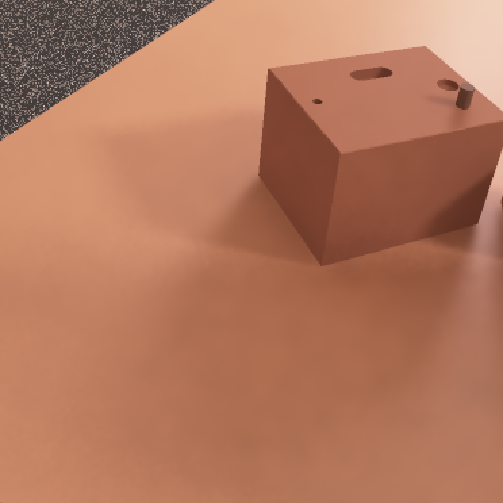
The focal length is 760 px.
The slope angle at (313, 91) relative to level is 0°.
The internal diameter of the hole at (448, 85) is 1.1 cm.
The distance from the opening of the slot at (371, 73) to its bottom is 0.5 cm.
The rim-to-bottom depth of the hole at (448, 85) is 0.3 cm.
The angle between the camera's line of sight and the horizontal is 43°.
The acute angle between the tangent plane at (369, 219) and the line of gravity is 0°.
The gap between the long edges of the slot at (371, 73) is 1.0 cm.
